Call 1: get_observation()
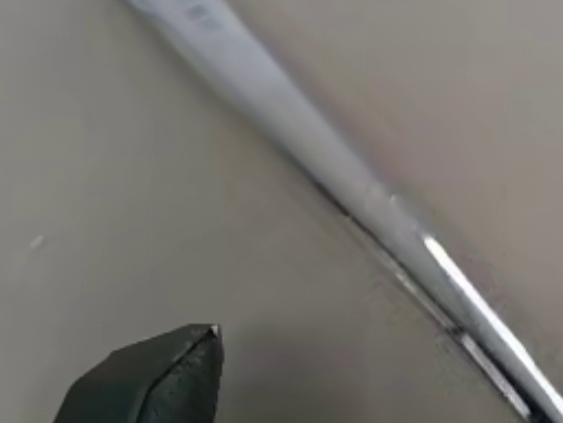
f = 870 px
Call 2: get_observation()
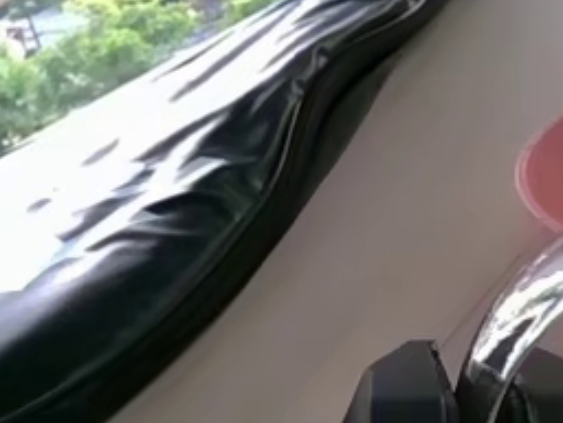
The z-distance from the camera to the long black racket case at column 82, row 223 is 34 cm.
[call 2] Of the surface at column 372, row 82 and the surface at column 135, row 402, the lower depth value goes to the surface at column 135, row 402.
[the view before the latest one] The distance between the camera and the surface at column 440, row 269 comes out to 10 cm.
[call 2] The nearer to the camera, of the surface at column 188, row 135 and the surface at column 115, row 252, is the surface at column 115, row 252.
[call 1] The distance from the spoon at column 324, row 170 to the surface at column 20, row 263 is 4 cm.
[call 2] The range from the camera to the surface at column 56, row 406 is 27 cm.
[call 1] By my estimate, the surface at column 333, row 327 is 10 cm from the camera.
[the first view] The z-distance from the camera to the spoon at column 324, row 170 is 11 cm.
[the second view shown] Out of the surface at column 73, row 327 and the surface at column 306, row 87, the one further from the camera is the surface at column 306, row 87.
